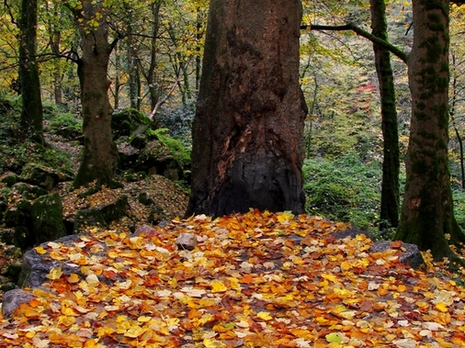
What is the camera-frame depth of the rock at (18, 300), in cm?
342.8
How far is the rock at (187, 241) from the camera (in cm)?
473.4
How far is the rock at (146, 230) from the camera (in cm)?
503.5
